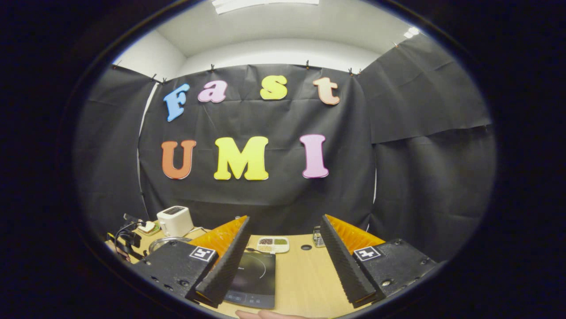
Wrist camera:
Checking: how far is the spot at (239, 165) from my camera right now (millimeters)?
~874 mm
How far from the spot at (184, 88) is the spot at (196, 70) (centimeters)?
~29.1 cm
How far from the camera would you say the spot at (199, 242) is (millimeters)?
~79 mm
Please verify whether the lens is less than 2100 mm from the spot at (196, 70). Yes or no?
yes
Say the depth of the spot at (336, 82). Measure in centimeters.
~94.4 cm
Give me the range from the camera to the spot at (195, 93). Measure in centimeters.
~85.6 cm
